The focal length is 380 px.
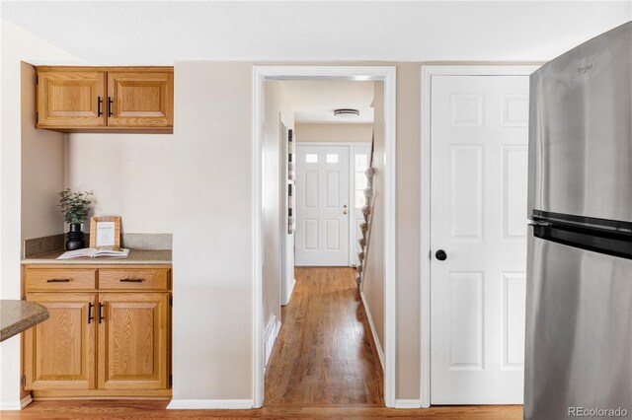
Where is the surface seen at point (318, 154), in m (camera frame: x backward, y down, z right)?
(-6.57, -0.97, 0.04)

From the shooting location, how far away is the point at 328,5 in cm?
173

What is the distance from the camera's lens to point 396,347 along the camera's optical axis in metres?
2.40

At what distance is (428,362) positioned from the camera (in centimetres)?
240

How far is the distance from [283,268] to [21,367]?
2.54 meters

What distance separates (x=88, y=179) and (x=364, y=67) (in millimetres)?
2194

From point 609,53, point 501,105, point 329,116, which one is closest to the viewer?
point 609,53

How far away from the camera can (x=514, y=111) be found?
2.38 m

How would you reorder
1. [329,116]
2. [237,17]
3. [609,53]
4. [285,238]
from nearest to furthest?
[609,53]
[237,17]
[285,238]
[329,116]

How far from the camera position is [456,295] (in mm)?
2406

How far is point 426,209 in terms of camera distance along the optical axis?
239cm

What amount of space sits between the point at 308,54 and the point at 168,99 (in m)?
0.99

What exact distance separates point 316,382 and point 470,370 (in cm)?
105

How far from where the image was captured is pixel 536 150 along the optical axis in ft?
3.49

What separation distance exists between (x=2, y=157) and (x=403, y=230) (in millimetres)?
2604

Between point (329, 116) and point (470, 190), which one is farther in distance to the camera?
point (329, 116)

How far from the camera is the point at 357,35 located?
2027mm

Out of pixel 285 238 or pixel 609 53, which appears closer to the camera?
pixel 609 53

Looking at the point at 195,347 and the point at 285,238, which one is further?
the point at 285,238

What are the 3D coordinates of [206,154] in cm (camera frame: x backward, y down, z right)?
(-239, -35, -69)

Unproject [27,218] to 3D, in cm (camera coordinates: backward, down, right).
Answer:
(-250, 6, -191)

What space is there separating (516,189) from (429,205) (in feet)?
1.85

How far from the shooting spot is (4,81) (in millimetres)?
2402
